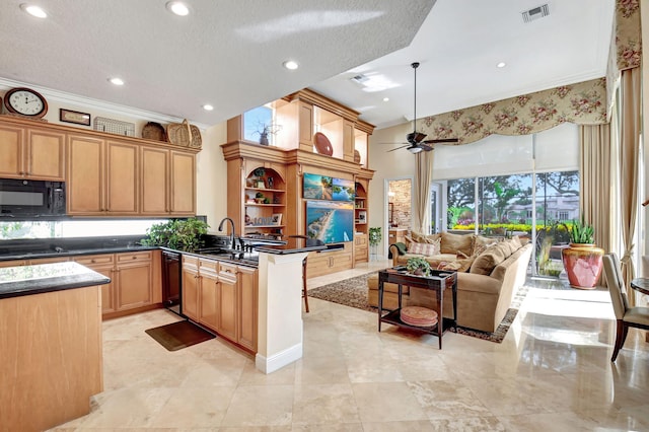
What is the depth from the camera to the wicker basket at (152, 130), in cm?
435.4
